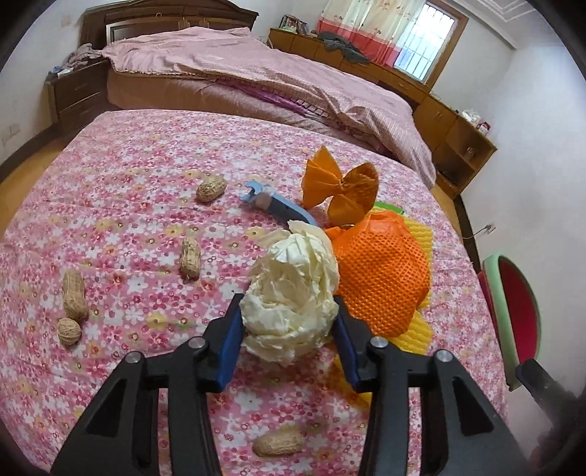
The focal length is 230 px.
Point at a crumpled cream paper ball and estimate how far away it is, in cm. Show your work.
Position in the image: (293, 293)
Edge pixels: (251, 281), (338, 308)
Apparent span = sqrt((338 - 251)^2 + (308 - 281)^2) = 91 px
Physical span ≈ 4.3 cm
Depth = focal length * physical span / apparent span = 230 * 4.3 / 91 = 10.9 cm
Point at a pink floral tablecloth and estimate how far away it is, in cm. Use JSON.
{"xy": [128, 190], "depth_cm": 15.4}
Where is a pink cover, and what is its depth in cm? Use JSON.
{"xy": [275, 84], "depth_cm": 64.8}
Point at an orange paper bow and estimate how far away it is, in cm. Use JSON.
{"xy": [340, 190], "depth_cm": 18.1}
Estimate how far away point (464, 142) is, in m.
1.774
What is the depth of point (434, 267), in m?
0.212
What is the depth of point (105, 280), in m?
0.107
